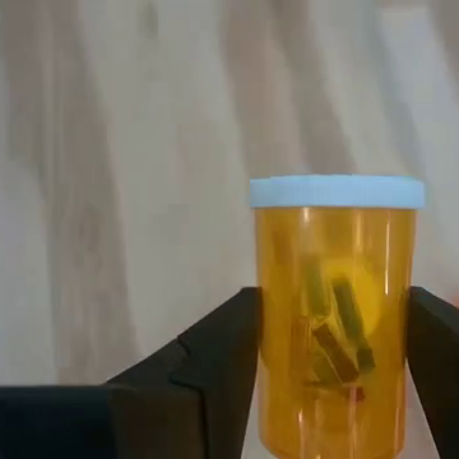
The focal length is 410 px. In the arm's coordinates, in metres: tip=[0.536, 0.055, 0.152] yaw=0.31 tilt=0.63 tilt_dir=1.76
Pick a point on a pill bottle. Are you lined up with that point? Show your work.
Pill bottle: at (335, 306)
Where the gripper would land if lowered straight down: (332, 302)
Error right in the picture: about -0.003 m
Error up in the picture: about -0.003 m
Picture right, in the arm's axes = (cos(yaw), sin(yaw)) = (cos(0.31), sin(0.31)) = (0.952, 0.305)
Picture up, in the arm's axes = (-sin(yaw), cos(yaw)) = (-0.305, 0.952)
Move = error right * picture right + error up * picture up = -0.003 * (0.952, 0.305) + (-0.003) * (-0.305, 0.952) = (-0.002, -0.004) m
New position = tip + move = (0.536, 0.055) + (-0.002, -0.004) = (0.534, 0.051) m
Length of the move = sqrt((-0.002)^2 + (-0.004)^2) = 0.004 m
Lined up (within 0.02 m)? 0.004 < 0.02, so yes
